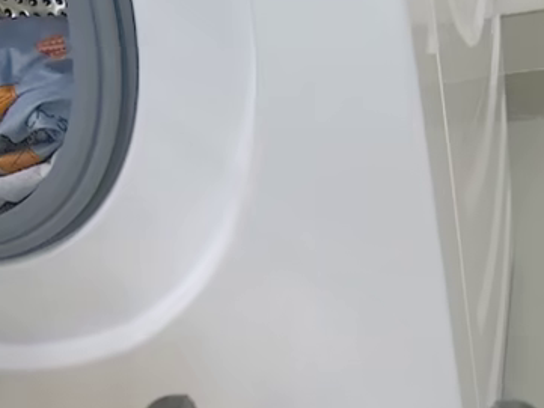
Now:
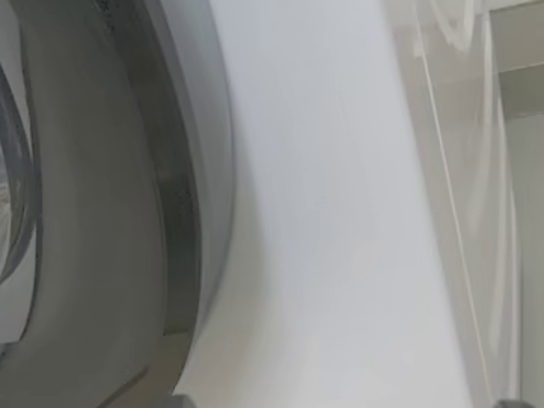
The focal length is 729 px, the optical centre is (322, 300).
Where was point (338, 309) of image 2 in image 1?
[339, 267]
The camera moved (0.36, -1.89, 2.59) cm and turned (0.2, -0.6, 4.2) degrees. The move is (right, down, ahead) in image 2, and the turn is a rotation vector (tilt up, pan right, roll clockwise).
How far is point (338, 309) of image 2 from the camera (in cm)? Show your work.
In image 1: (339, 267)
Lens distortion: small
Without the rotation = (339, 267) rotated by (-0.2, 0.6, -4.2) degrees = (344, 268)
Parallax in y = 268 - 309 = -41 px
Pixels from centre = 268 - 300 = -32 px
Depth = (focal length · move down - pixels from centre · move ahead) / parallax = (729 · (-1.89) - (-32) · 2.59) / (-41) = (-1377.81 - (-82.88)) / (-41) = -1294.93 / (-41) = 31.6 cm
